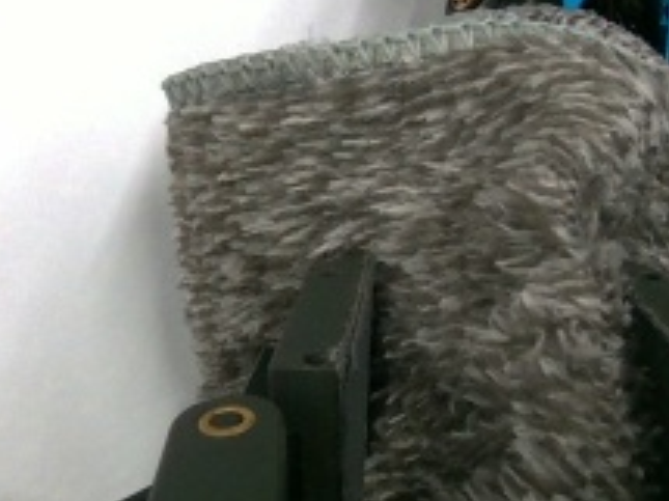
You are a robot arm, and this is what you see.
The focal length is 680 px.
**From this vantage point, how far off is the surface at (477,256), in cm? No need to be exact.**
Somewhere near 10 centimetres.

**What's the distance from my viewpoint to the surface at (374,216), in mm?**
Around 109 millimetres.

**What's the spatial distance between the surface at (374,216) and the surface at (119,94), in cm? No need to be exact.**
That's roughly 8 centimetres.

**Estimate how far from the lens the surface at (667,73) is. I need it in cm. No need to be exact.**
Close to 10 centimetres.

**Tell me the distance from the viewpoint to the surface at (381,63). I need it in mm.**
I'd estimate 110 millimetres.

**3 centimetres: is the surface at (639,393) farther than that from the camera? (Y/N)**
Y

